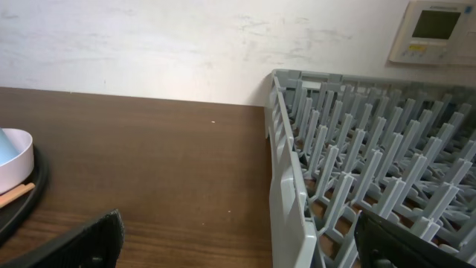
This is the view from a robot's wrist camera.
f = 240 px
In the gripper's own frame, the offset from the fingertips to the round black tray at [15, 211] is 26.7 centimetres left, 13.6 centimetres down and 15.0 centimetres forward.
